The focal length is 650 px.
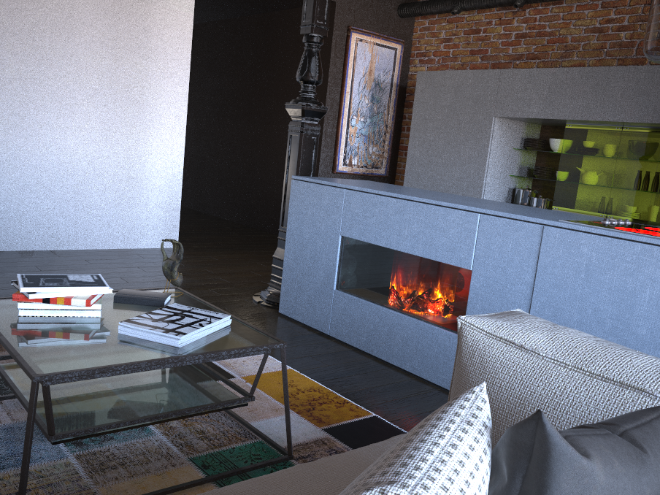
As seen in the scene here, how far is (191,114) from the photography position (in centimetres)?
866

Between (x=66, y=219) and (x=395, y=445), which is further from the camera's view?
(x=66, y=219)

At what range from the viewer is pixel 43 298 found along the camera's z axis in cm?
203

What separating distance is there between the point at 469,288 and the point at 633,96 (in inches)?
103

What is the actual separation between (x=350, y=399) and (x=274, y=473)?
1.41m

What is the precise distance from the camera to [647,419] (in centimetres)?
94

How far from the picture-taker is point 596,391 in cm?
132

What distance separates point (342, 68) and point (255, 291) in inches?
120

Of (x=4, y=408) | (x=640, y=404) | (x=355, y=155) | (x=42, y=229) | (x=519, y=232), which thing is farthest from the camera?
(x=355, y=155)

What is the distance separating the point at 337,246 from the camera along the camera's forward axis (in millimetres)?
3473

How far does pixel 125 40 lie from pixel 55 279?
3544 mm

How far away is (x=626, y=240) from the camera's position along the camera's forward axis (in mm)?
2283

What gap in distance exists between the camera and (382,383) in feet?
9.63

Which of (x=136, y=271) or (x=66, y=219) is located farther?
(x=66, y=219)

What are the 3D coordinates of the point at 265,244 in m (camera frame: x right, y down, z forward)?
(-0.64, -0.02, 6.43)

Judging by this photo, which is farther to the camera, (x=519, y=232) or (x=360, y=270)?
(x=360, y=270)

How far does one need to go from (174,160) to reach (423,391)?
11.5ft

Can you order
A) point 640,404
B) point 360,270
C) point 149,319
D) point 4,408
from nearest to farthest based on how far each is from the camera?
point 640,404 → point 149,319 → point 4,408 → point 360,270

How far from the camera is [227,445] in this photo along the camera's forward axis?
2.16m

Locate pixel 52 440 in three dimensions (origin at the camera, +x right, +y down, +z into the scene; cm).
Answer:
(-72, 50, 167)

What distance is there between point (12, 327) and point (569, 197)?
449 centimetres

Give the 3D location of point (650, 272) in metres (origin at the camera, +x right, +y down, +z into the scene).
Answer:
(1.09, 0.09, 2.21)

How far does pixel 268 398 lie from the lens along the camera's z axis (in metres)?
2.60
